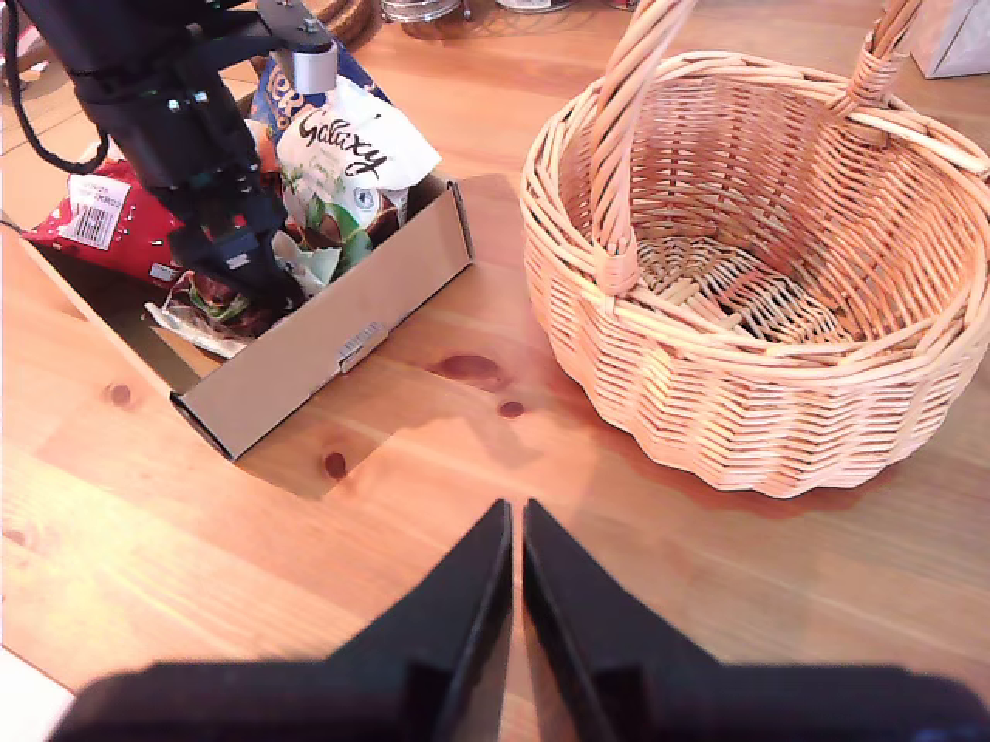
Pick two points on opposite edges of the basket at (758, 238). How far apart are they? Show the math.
Physical size ≈ 21.0 cm
Opposite edges: (755, 57), (755, 489)
Size in the image = 489 - 57 = 432 px
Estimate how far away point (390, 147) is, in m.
0.409
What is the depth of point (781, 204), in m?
0.392
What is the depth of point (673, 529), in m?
0.340
